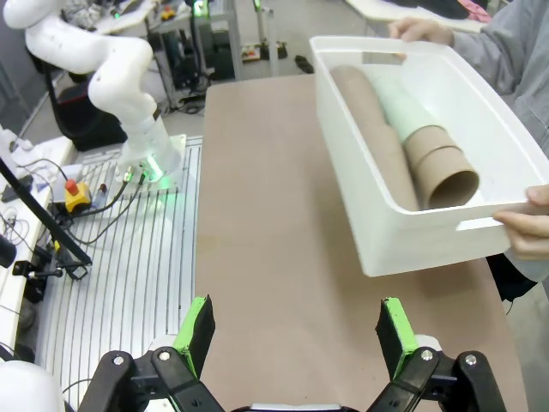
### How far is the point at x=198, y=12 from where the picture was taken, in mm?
1836 millimetres

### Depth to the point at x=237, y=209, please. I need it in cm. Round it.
66 centimetres

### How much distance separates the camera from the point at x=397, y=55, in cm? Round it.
45 centimetres

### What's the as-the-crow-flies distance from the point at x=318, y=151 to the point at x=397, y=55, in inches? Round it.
13 inches

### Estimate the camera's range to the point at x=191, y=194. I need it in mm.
873 millimetres

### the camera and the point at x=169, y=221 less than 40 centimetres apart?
no

